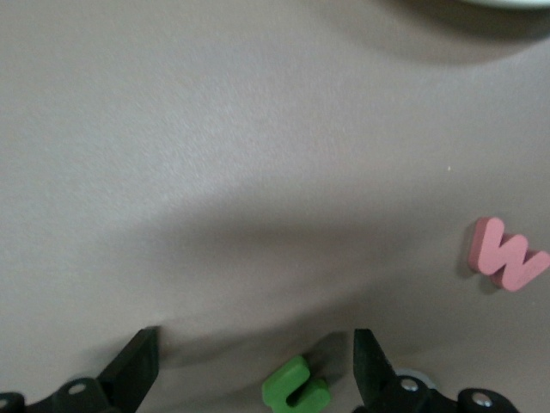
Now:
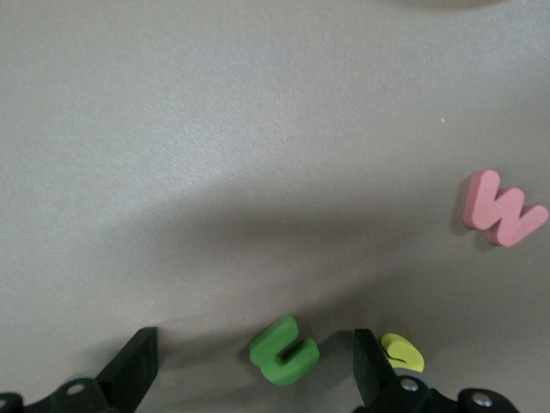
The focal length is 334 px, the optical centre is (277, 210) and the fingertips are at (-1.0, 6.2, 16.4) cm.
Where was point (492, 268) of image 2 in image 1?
[497, 310]
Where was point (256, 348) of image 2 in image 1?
[269, 390]
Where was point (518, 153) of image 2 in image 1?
[521, 201]
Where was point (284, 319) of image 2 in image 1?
[295, 360]
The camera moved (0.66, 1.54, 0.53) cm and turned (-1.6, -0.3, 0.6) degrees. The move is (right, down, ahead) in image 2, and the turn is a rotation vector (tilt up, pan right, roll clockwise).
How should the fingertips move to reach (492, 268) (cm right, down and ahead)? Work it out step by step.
In image 1: (497, 310)
Lens distortion: small
Without the rotation = (497, 310) rotated by (1.6, 0.3, -0.6) degrees = (499, 298)
Shift in y = 298 - 268 = 30 px
Pixels from centre = 298 - 210 = 88 px
Depth = (focal length * move down - pixels from centre * move ahead) / shift = (334 * 1.54 - 88 * 0.53) / 30 = (514.36 - 46.64) / 30 = 467.72 / 30 = 15.6 cm
Right of the camera: about 10.2 cm
Down from the camera: about 2.7 cm
From the fingertips = (right, down, depth) - fingertips = (10.2, 2.7, 15.6) - (-1.0, 6.2, 16.4) = (11.2, -3.5, -0.8) cm
Between the fingers? no
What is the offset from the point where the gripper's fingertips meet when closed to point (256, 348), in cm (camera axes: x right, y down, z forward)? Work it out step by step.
In image 1: (269, 390)
Lens distortion: small
Without the rotation = (269, 390) rotated by (1.6, 0.3, -0.6) degrees = (273, 378)
Shift in y = 378 - 348 = 30 px
Pixels from centre = 378 - 210 = 168 px
Depth = (focal length * move down - pixels from centre * move ahead) / shift = (334 * 1.54 - 168 * 0.53) / 30 = (514.36 - 89.04) / 30 = 425.32 / 30 = 14.2 cm
Right of the camera = (x - centre x) * depth / focal length = (256 - 277) * 14.2 / 334 = -0.9 cm
Down from the camera = (y - centre y) * depth / focal length = (348 - 210) * 14.2 / 334 = 5.9 cm
From the fingertips = (right, down, depth) - fingertips = (-0.9, 5.9, 14.2) - (-1.0, 6.2, 16.4) = (0.1, -0.3, -2.2) cm
Between the fingers? yes
